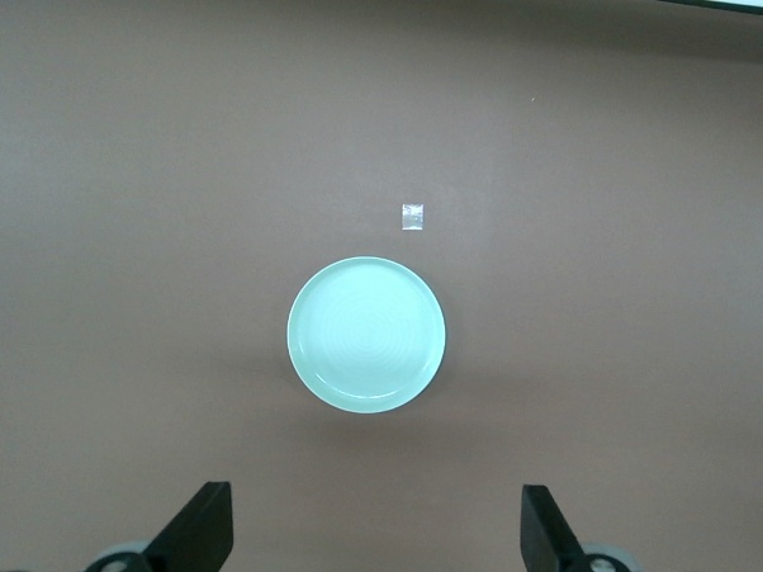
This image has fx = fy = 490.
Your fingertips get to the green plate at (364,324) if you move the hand 4 centimeters left, 1 centimeter up and 43 centimeters forward.
